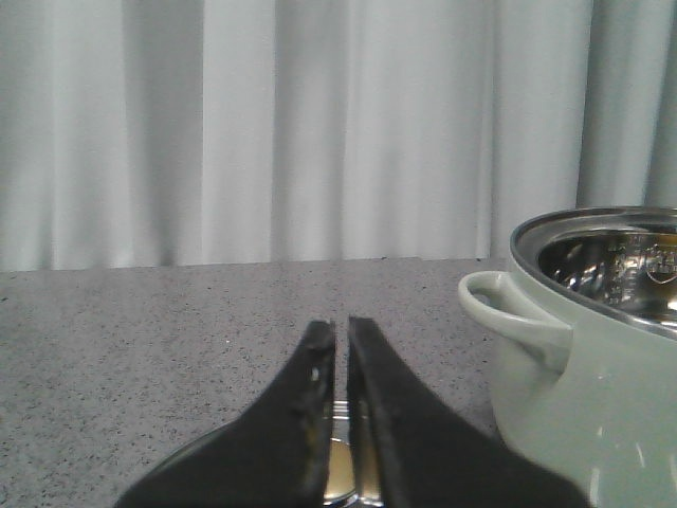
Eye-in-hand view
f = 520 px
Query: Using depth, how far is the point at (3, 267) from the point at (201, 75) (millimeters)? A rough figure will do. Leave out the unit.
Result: 360
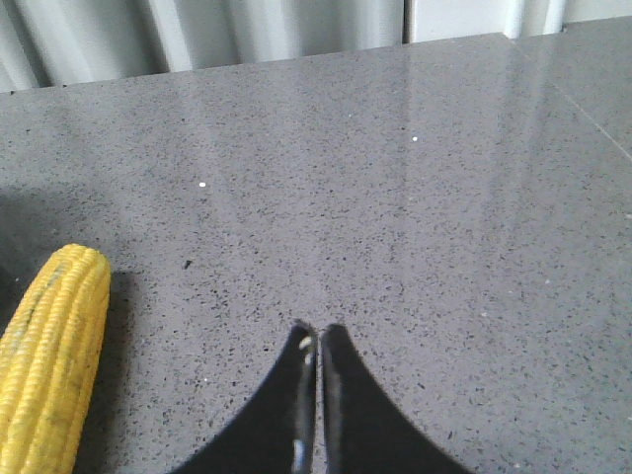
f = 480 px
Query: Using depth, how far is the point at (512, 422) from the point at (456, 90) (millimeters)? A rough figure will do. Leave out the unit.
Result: 355
